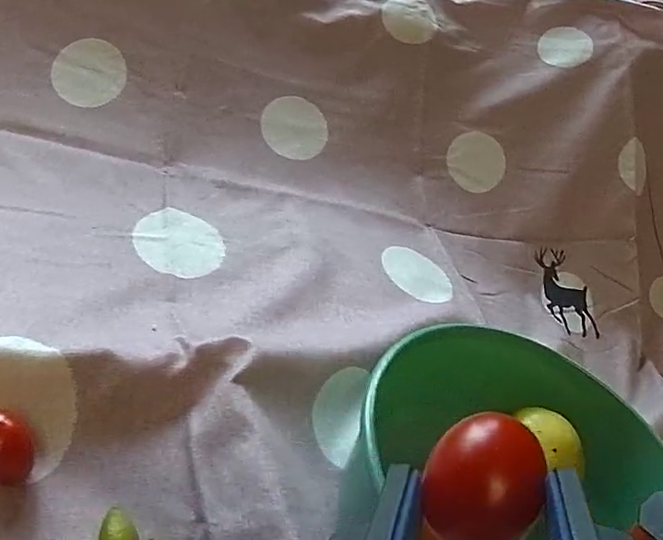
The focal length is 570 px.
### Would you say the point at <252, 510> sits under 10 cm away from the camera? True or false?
False.

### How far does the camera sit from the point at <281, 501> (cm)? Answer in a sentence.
The distance from the camera to the point at <281, 501> is 21.3 cm.

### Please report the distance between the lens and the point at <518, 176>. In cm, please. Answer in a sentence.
Relative to the camera, the point at <518, 176> sits at a depth of 56.2 cm.

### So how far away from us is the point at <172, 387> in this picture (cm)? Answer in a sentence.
From the lens, the point at <172, 387> is about 24.9 cm away.

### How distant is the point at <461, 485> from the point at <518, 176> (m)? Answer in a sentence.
The vector from the point at <518, 176> to the point at <461, 485> has a length of 0.502 m.

